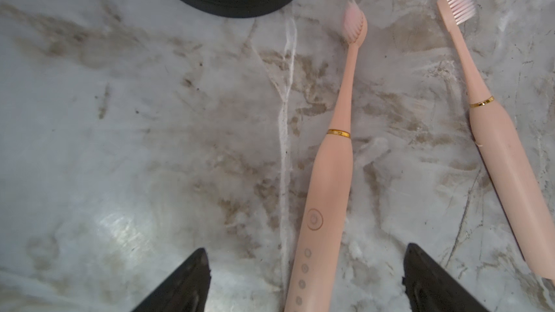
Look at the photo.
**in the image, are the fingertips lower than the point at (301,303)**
no

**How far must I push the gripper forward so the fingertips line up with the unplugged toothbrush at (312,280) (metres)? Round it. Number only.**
0.01

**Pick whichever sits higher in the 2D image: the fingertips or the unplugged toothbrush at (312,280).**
the fingertips

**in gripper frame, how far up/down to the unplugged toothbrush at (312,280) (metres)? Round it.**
down: 0.03

